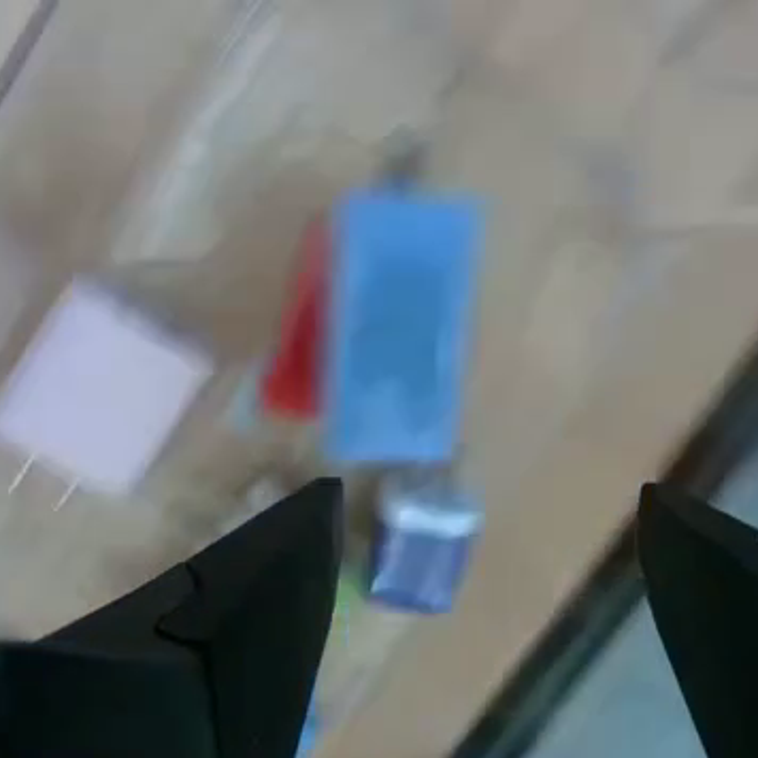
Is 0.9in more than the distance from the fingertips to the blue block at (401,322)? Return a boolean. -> false
